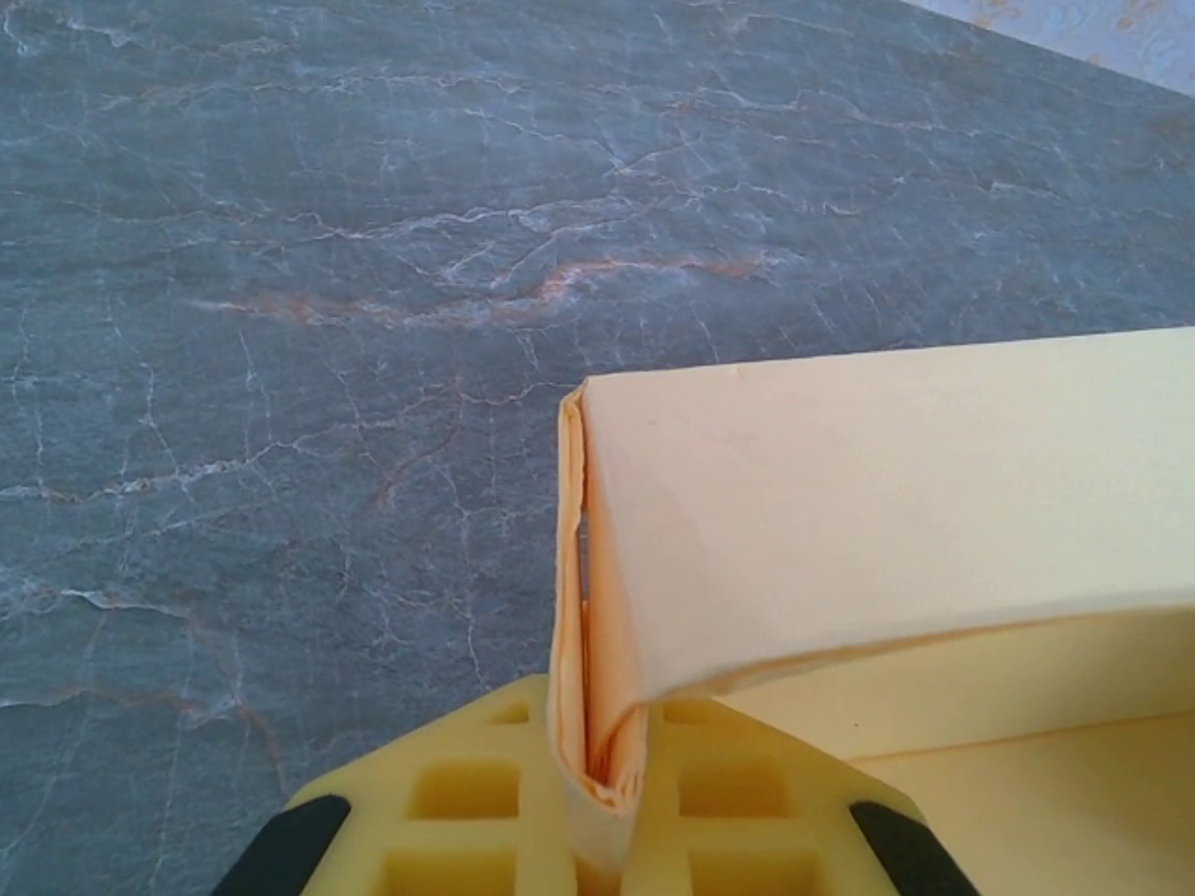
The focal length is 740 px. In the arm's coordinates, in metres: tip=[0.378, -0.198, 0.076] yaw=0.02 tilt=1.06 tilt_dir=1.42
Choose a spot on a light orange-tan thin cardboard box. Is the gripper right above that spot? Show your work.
Light orange-tan thin cardboard box: pixel (919, 559)
Spot straight below the gripper: (597, 721)
Gap right in the picture ≈ 0.023 m
Gap up in the picture ≈ 0.010 m
Picture right, in the arm's axes = (cos(yaw), sin(yaw)) = (cos(0.02), sin(0.02)) = (1.000, 0.020)
Picture up, in the arm's axes = (-sin(yaw), cos(yaw)) = (-0.020, 1.000)
Move = gap right · picture right + gap up · picture up = 0.023 · (1.000, 0.020) + 0.010 · (-0.020, 1.000) = (0.023, 0.010) m
New position = tip + move = (0.378, -0.198) + (0.023, 0.010) = (0.401, -0.188) m
Length of the move = √(0.023² + 0.010²) = 0.025 m
Lined up (within 0.02 m)? 0.025 ≥ 0.02, so no
